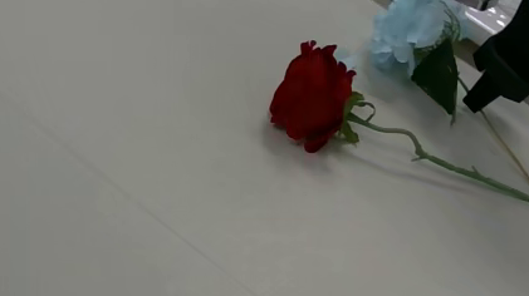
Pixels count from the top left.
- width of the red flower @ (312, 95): 5.7 centimeters
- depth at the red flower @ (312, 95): 40.7 centimeters
